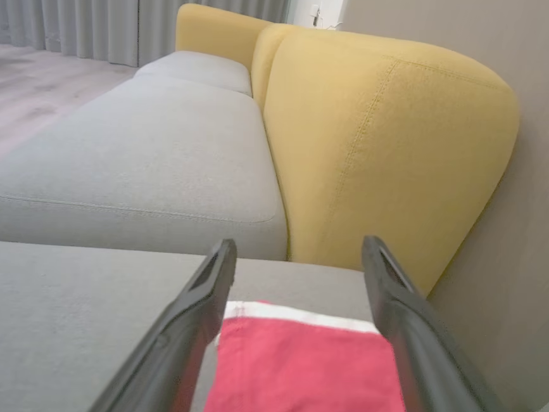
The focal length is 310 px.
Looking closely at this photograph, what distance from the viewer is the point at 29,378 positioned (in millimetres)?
229

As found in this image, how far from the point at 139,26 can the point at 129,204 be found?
3.451m

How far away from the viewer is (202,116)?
0.960m

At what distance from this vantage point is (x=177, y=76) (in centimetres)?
148.4

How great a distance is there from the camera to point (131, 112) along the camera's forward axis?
865 millimetres

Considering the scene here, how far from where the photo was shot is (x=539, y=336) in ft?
1.446

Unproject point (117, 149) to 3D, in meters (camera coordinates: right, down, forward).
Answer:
(-0.314, -0.113, 0.650)

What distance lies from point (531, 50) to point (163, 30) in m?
3.544

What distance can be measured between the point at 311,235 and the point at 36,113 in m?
1.874

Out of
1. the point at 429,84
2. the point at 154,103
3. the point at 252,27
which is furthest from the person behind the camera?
the point at 252,27

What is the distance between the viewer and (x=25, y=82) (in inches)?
86.81

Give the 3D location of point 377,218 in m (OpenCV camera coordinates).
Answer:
(0.172, 0.021, 0.511)

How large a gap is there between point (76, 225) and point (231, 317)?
1.327 feet

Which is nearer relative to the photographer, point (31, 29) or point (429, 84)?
point (429, 84)

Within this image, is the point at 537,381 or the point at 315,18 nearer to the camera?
the point at 537,381

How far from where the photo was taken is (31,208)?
51.1cm

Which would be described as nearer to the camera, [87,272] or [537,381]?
[87,272]

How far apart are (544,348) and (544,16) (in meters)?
0.555

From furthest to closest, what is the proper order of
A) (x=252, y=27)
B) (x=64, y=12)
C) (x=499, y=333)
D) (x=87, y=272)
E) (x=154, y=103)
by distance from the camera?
(x=64, y=12) > (x=252, y=27) > (x=154, y=103) > (x=499, y=333) > (x=87, y=272)

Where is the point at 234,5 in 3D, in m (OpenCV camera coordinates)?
(-0.399, -2.023, 3.255)

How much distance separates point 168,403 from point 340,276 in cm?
40.8

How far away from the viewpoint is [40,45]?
3.263 meters

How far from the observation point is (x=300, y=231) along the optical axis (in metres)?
0.598
